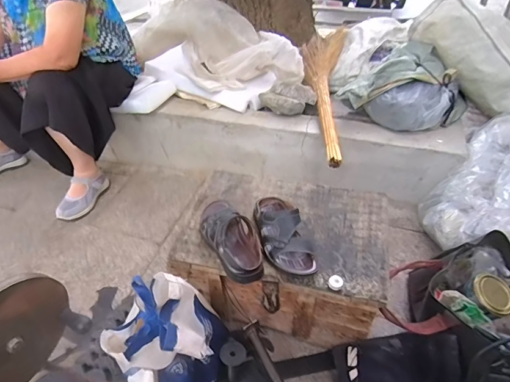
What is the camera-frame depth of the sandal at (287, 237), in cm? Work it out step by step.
Edges: (271, 196), (297, 275)
True span across the line of sight ≈ 19.4 cm
Span in pixels = sqrt((297 - 271)^2 + (275 - 196)^2) = 83 px
Focal length ≈ 370 px
Distance from the camera = focal length * true span / span in pixels = 370 * 19.4 / 83 = 86.5 cm
